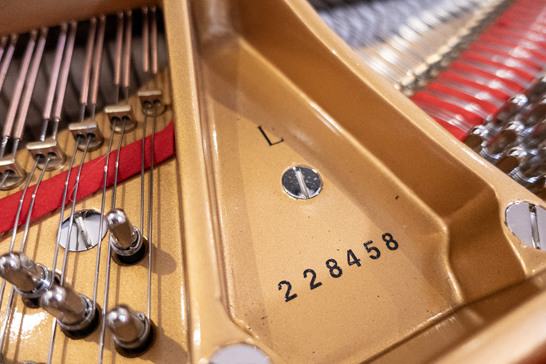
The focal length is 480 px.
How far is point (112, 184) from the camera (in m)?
0.200
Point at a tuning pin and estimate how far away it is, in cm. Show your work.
Position in the image: (71, 310)
Opposite edges: (46, 291), (94, 329)
Size in the image = √((94 - 46)² + (329 - 291)²) = 61 px
Physical size ≈ 2.0 cm
Distance = focal length × physical size / size in the image = 480 × 2.0 / 61 = 15.7 cm
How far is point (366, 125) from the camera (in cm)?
21.2
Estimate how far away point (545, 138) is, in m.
0.212
